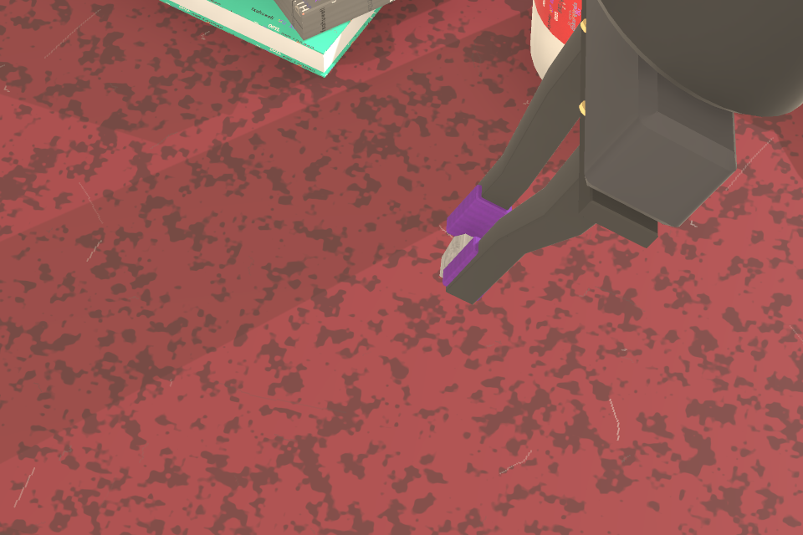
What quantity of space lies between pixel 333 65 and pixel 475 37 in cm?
7.3

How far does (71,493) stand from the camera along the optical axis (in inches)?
41.69

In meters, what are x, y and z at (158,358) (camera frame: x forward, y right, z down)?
(1.100, -0.110, 0.041)

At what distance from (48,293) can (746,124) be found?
1.131 feet

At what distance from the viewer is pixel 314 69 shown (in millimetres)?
1196

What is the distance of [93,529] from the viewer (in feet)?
3.441

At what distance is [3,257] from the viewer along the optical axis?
3.715ft

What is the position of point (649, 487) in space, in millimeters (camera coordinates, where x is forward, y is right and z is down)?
(1060, 108, 96)

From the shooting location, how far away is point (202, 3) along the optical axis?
1209 mm

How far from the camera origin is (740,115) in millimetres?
1180

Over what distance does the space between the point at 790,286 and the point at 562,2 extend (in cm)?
16.9

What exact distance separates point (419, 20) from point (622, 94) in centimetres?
61.4

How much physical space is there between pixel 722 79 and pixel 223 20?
0.638m

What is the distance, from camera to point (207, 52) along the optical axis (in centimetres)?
120.4

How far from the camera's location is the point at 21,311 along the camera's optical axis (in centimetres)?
111.5

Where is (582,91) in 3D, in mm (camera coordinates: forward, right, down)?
(646, 48, -47)

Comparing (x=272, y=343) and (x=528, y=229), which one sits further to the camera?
(x=272, y=343)

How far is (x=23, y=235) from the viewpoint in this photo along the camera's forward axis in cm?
114.0

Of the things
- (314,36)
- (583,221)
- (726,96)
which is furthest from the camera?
(314,36)

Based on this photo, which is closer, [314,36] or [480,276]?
[480,276]

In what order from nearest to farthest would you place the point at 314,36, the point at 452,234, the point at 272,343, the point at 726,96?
the point at 726,96 → the point at 452,234 → the point at 272,343 → the point at 314,36

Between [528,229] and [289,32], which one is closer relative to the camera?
[528,229]
